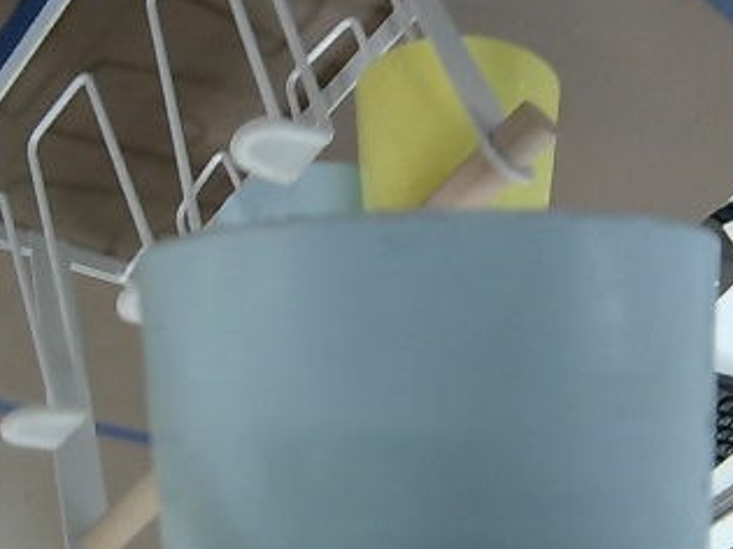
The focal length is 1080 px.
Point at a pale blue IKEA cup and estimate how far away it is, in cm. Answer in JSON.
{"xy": [433, 429], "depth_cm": 10.0}
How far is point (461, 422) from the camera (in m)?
0.100
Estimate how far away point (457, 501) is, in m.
0.100
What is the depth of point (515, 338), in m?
0.100
